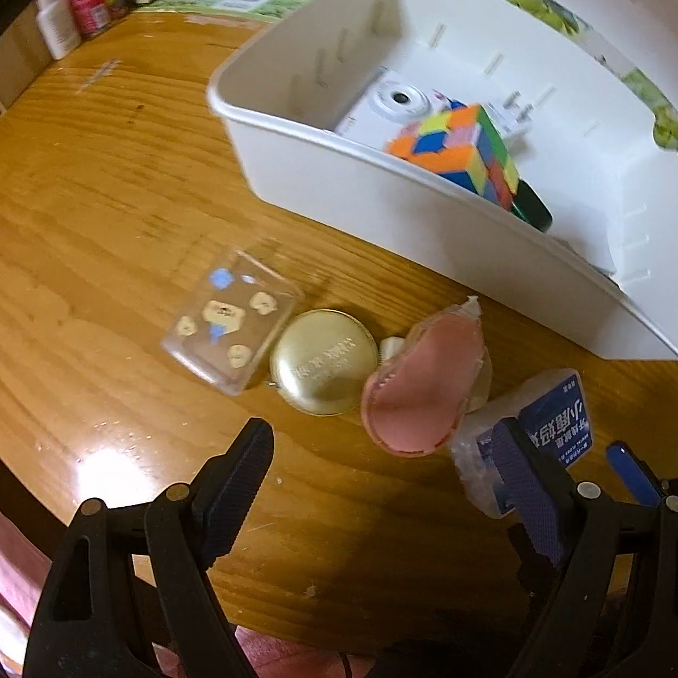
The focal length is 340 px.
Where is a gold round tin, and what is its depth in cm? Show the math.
Position in the image: (324, 367)
Edges: (299, 410), (347, 313)
Apparent span = √((347 - 299)² + (410 - 313)²) = 108 px
Real span ≈ 5.3 cm
Distance from the camera = focal length × real span / apparent span = 340 × 5.3 / 108 = 16.7 cm
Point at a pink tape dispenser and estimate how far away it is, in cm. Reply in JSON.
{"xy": [417, 388], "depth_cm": 14.0}
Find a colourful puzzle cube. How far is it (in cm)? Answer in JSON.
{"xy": [461, 149], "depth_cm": 12.9}
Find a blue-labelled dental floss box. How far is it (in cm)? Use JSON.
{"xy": [542, 427], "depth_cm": 16.1}
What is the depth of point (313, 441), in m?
0.168
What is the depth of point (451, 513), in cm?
17.9
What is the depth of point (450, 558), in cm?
17.5
